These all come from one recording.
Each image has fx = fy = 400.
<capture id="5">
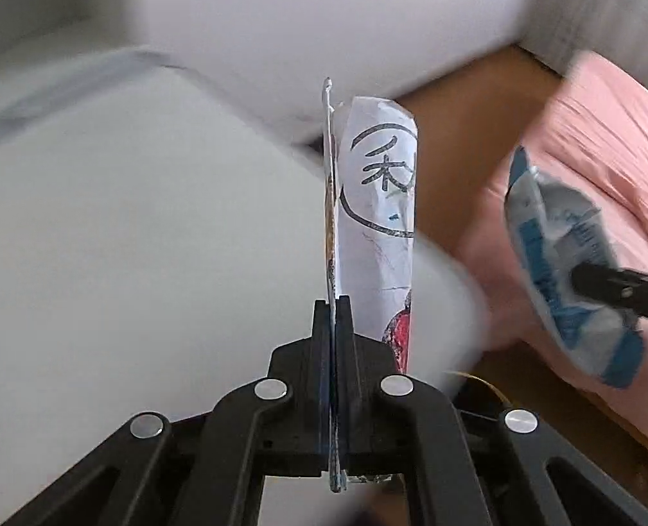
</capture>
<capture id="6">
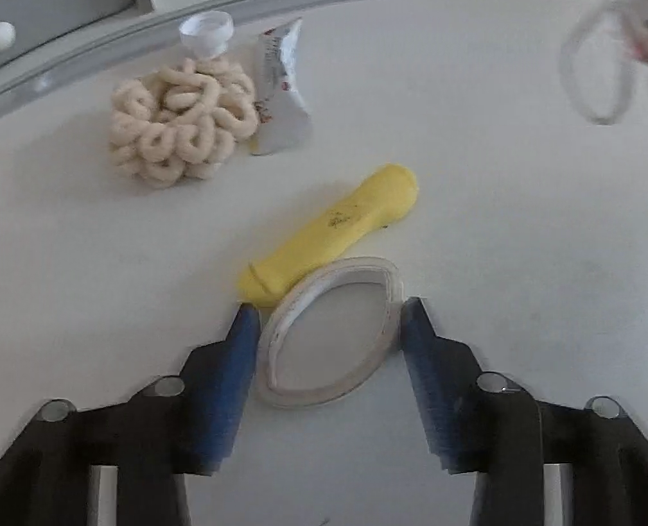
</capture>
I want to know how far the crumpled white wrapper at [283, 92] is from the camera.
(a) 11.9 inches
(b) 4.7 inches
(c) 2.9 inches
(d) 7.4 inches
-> d
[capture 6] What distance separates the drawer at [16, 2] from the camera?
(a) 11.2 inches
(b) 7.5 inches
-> b
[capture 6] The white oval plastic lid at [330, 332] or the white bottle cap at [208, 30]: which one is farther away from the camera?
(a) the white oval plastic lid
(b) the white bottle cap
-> b
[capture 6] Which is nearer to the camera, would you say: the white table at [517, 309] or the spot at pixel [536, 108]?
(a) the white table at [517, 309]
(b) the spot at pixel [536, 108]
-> a
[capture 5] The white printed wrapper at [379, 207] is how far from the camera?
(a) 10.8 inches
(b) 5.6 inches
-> b
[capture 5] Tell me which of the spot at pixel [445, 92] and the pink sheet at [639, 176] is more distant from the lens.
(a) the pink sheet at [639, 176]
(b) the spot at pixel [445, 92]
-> b
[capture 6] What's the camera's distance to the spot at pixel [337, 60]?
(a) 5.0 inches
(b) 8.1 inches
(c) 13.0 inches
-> b
